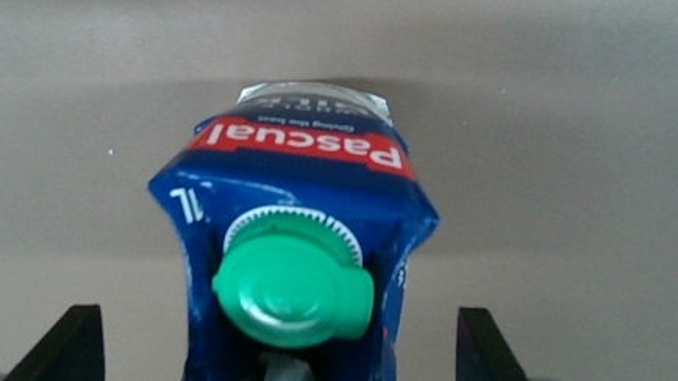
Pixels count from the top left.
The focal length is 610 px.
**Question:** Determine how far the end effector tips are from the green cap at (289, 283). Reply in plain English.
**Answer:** The green cap at (289, 283) sits 4.1 centimeters from the gripper's fingertips.

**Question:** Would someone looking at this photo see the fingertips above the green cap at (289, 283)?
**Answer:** No.

